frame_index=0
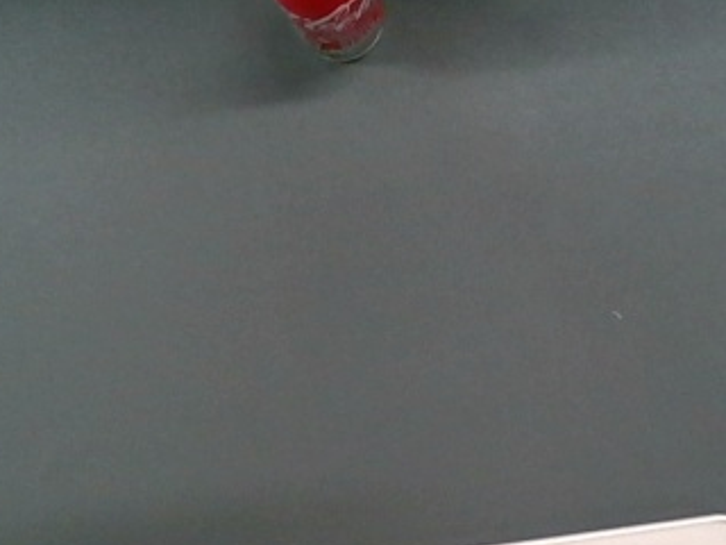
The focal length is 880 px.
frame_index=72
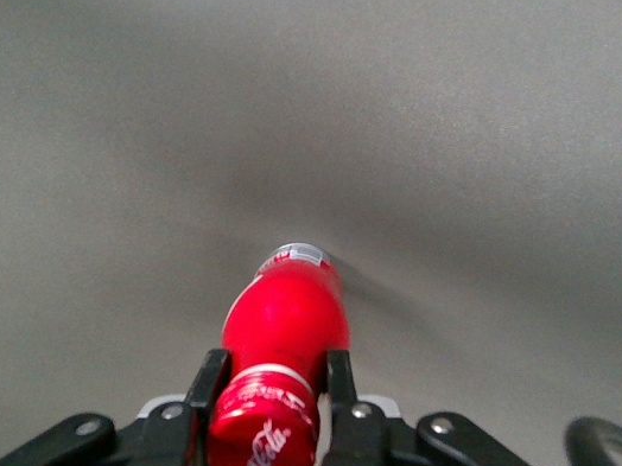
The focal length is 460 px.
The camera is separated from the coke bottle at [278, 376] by 125 mm.
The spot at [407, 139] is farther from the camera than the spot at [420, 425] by 171 mm.
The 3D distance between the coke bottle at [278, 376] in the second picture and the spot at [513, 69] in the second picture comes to 240 mm.
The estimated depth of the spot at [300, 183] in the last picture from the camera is 281 mm.
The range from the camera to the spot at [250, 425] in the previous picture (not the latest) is 553 mm.
